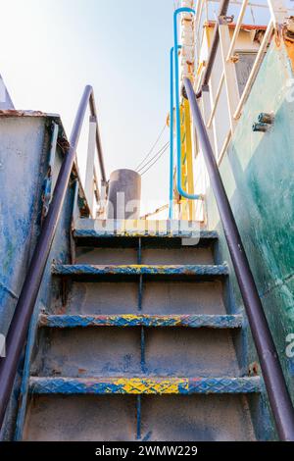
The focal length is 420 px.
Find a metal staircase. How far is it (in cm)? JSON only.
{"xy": [139, 345], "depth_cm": 154.7}
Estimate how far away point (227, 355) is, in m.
1.518
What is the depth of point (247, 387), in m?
1.309
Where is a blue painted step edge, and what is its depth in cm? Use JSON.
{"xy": [145, 384], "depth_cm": 129.1}
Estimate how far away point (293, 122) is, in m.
1.199
